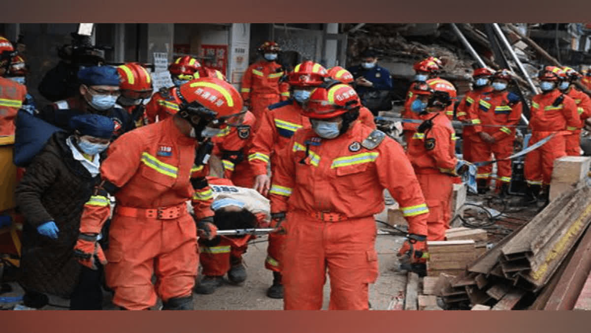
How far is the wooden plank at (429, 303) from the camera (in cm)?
664.1
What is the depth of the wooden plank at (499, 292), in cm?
622.7
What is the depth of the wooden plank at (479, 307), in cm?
603.1
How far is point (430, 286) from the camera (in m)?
6.938
